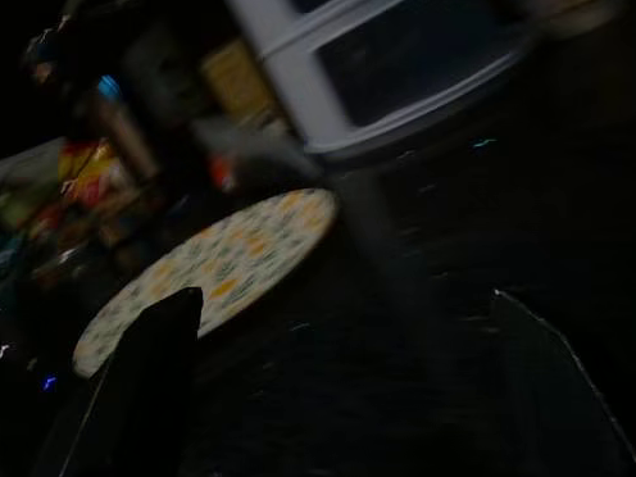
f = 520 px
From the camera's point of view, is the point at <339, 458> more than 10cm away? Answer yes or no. yes
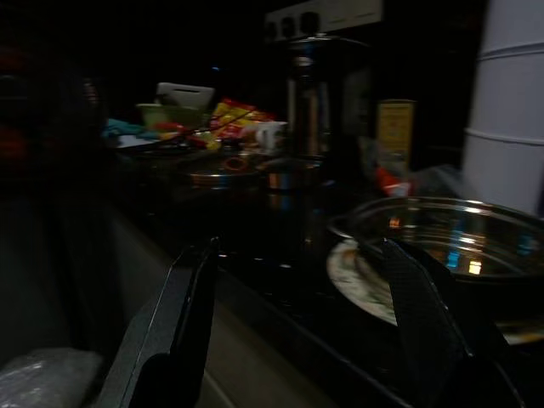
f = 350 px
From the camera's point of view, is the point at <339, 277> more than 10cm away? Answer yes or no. yes
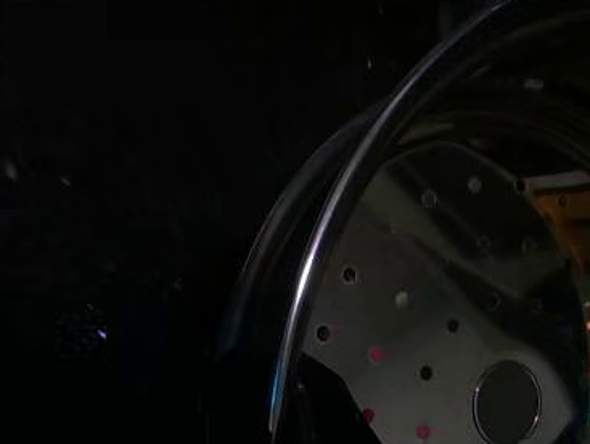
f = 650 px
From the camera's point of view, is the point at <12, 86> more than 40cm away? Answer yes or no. no
